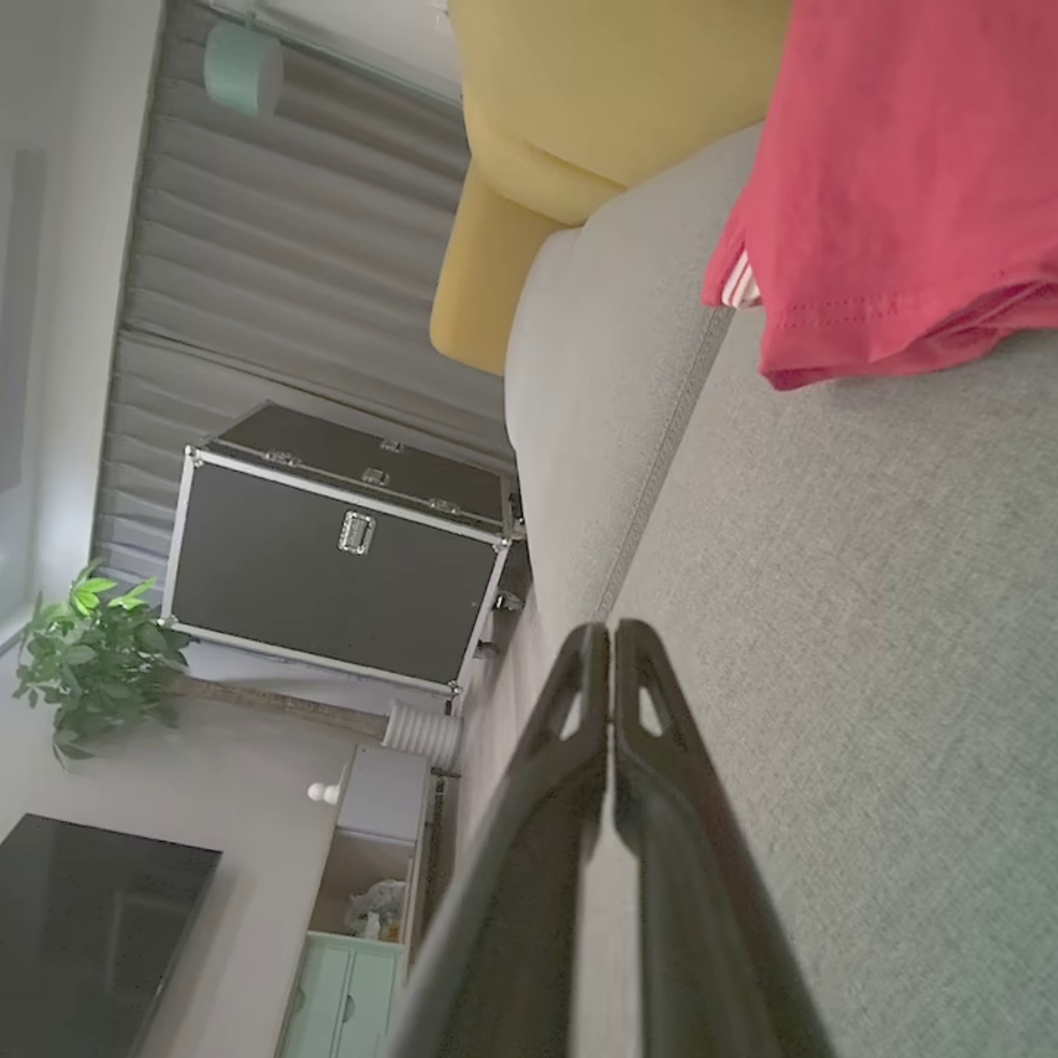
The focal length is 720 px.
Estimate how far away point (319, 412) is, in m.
3.570
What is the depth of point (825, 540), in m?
0.227
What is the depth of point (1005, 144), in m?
0.146
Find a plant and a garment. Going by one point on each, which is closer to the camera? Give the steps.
Plant: at (103, 659), depth ≈ 304.5 cm
Garment: at (1030, 152), depth ≈ 14.1 cm
Compare the depths: 14.1 < 304.5
Closer: garment
